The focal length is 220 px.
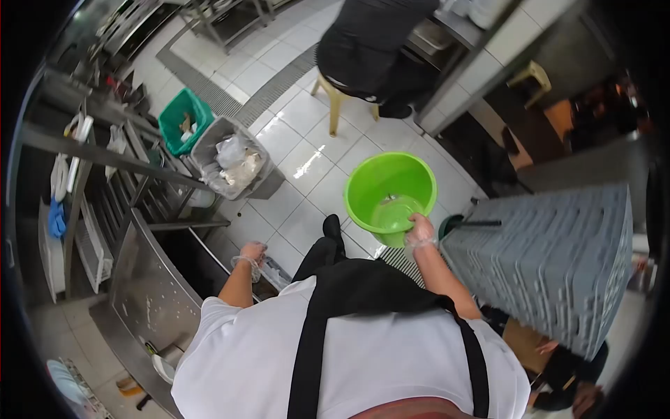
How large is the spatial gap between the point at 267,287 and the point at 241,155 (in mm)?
766

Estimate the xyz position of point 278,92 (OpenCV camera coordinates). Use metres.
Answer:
(-0.441, -0.928, 1.467)

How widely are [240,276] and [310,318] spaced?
364 mm

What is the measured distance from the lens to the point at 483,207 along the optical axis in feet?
3.878

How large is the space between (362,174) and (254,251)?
1.488 feet

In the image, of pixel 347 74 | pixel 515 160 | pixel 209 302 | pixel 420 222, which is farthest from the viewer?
pixel 515 160

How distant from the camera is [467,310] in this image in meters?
0.354

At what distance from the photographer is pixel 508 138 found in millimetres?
1411

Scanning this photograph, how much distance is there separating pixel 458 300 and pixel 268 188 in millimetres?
1304

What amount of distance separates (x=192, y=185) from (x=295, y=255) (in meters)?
0.783

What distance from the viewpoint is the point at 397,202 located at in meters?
0.890

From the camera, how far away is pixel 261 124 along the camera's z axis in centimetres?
145.4

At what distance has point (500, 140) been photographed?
4.383 feet

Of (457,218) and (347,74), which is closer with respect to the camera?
(347,74)

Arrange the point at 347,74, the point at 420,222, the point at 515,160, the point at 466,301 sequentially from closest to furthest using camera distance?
the point at 466,301 < the point at 420,222 < the point at 347,74 < the point at 515,160

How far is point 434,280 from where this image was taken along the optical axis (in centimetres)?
44.7

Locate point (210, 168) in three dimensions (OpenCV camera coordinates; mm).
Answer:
(-634, -213, 947)

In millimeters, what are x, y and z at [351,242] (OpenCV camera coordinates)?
(99, 198, 1304)

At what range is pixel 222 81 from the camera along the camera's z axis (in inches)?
56.37

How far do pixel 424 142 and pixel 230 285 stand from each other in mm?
1523

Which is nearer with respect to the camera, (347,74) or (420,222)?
(420,222)

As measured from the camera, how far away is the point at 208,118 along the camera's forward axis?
947 millimetres

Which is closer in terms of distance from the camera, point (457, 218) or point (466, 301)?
point (466, 301)
